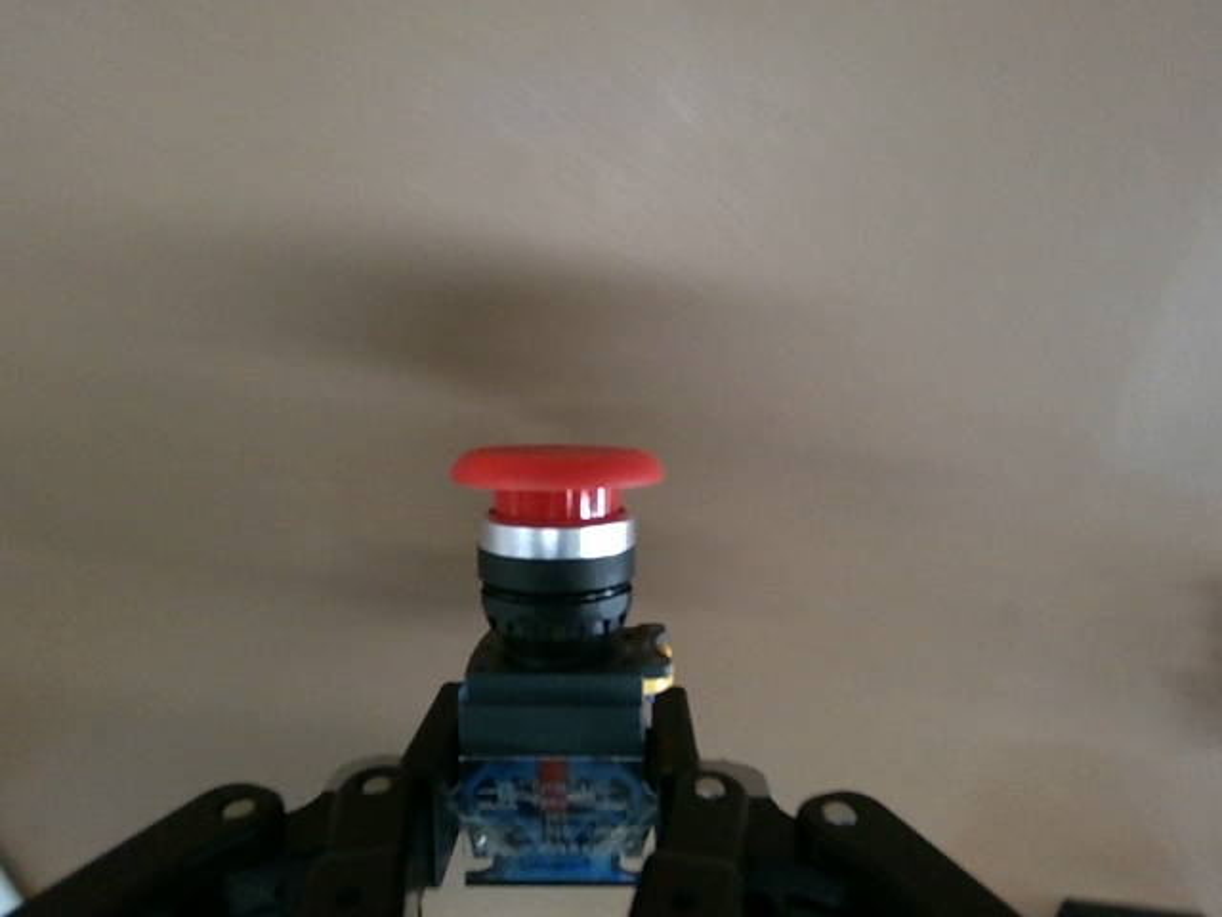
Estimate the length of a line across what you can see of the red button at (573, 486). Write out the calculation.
Real size ≈ 3.2 cm
Opposite edges: (470, 486), (642, 486)
Size in the image = 642 − 470 = 172 px
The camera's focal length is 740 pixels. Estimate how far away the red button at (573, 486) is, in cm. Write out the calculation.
Distance from the camera = focal length × real size ÷ size in the image = 740 × 3.2 ÷ 172 = 13.8 cm
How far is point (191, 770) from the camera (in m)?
0.283
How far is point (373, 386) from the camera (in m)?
0.241
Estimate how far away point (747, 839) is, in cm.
10.6
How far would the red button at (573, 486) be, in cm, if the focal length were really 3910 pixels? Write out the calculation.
Distance from the camera = focal length × real size ÷ size in the image = 3910 × 3.2 ÷ 172 = 72.7 cm
